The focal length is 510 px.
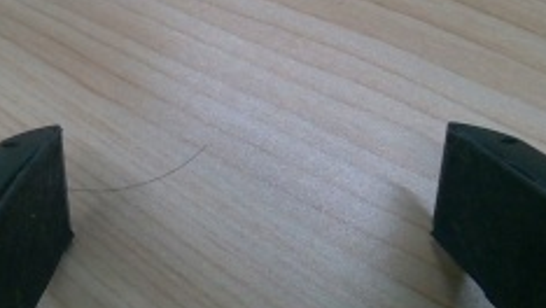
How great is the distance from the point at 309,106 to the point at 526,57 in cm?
5.9

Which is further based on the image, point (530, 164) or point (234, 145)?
point (234, 145)

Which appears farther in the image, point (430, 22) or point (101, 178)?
point (430, 22)

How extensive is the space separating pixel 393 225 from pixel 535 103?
0.164 ft

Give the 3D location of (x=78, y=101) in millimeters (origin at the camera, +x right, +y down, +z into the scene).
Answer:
(-48, -13, 118)

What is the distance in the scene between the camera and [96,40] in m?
0.126

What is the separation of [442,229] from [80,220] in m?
0.075

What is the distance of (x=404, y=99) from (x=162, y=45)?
62 millimetres

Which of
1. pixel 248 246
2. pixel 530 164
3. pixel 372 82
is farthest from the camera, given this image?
pixel 372 82

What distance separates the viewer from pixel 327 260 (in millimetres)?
110

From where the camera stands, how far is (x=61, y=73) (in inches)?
4.76

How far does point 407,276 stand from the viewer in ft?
0.363

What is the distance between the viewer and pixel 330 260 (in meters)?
0.110

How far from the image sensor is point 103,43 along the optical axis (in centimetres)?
12.6

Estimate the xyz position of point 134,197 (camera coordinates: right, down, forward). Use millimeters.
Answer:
(-31, 10, 111)

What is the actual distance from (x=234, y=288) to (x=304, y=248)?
0.017 m

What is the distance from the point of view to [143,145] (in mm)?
116

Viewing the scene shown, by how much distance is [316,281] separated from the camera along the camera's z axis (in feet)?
0.354

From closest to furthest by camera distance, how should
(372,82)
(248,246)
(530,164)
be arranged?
(530,164), (248,246), (372,82)

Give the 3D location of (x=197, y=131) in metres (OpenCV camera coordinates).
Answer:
(-0.018, -0.005, 0.119)

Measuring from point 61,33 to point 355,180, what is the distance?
0.271ft

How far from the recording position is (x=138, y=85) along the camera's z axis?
12.2 cm
